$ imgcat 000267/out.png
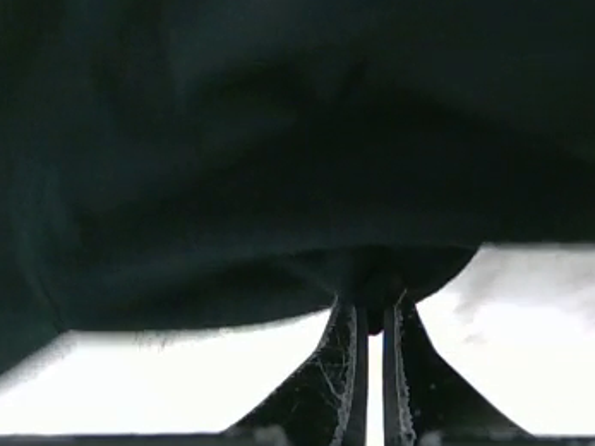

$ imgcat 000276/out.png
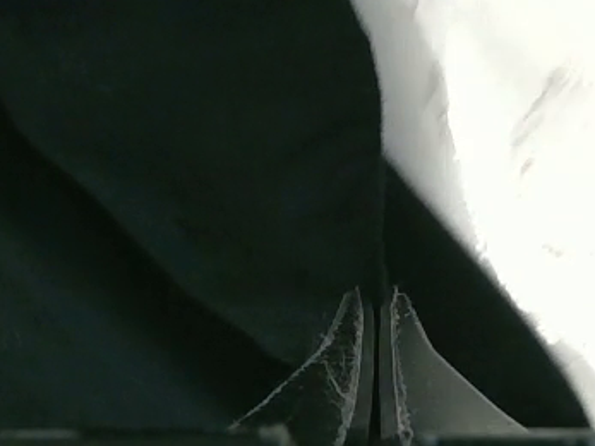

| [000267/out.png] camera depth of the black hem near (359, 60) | 6.3 inches |
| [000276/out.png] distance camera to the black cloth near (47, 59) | 7.4 inches |
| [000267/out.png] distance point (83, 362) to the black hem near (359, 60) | 5.3 inches |
